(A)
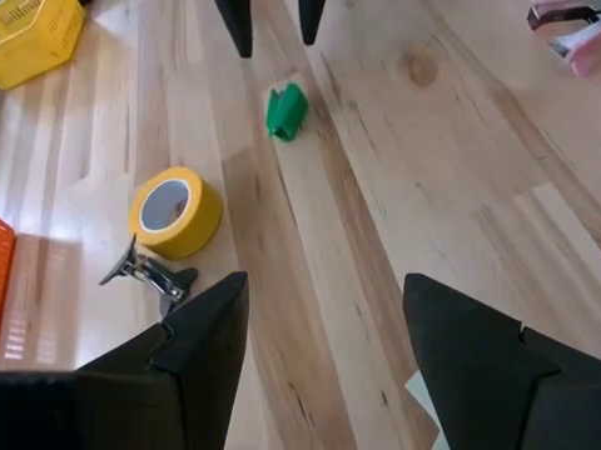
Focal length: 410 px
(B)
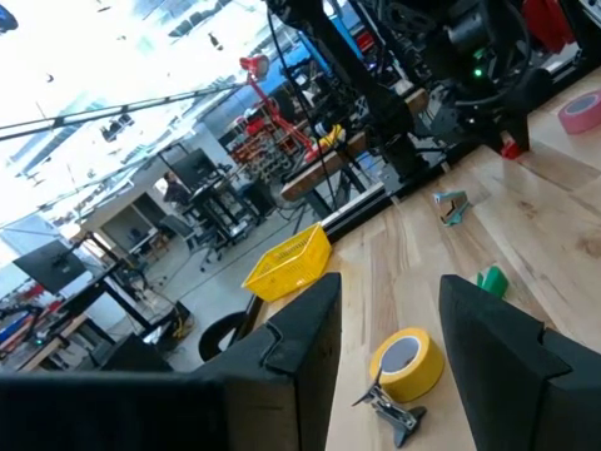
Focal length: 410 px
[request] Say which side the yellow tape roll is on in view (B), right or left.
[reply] right
